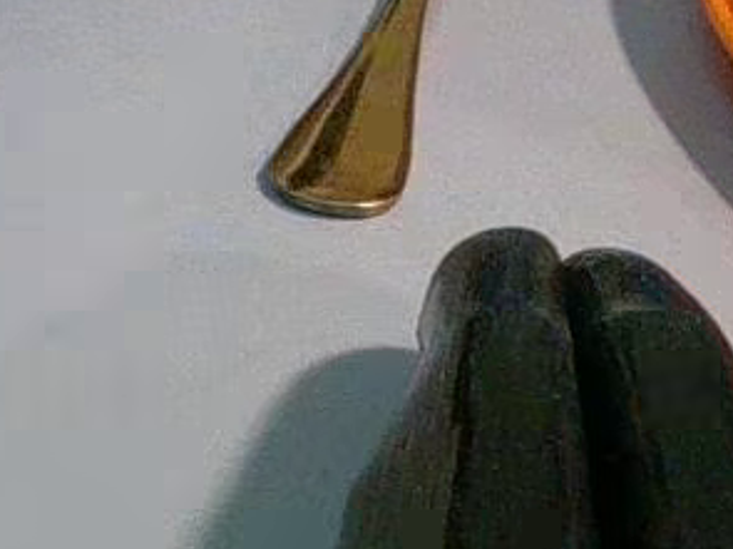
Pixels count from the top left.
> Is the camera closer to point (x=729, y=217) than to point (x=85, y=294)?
No.
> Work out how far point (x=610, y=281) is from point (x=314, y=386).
Approx. 3.6 cm.
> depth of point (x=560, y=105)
Approx. 16.5 cm.
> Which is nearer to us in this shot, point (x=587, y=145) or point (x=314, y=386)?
Point (x=314, y=386).
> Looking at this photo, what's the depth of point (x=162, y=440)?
Approx. 10.2 cm.
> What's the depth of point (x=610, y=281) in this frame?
Approx. 8.8 cm.
